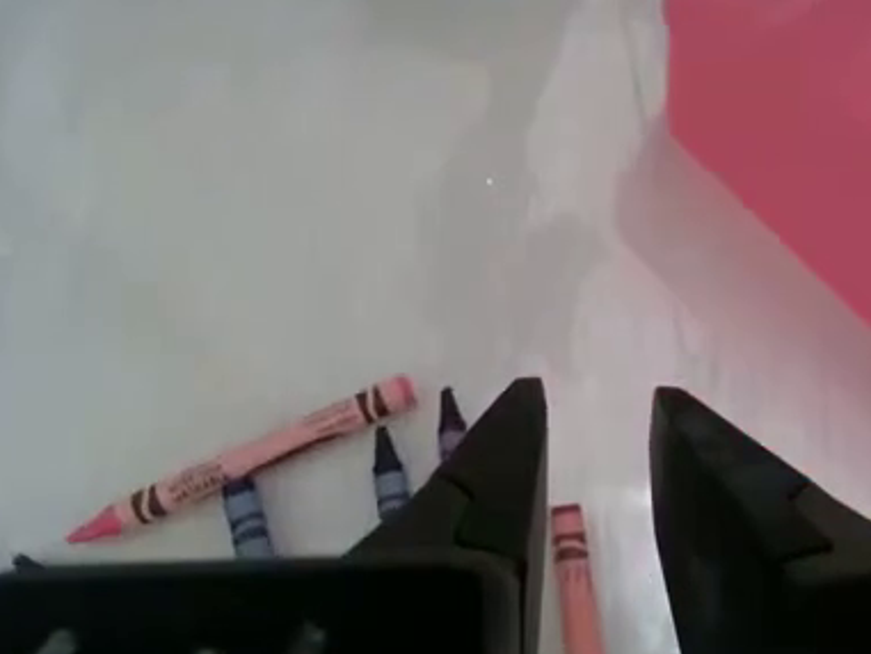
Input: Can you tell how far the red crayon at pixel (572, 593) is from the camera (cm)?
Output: 18.1
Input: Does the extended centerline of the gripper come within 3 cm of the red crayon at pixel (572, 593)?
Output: nope
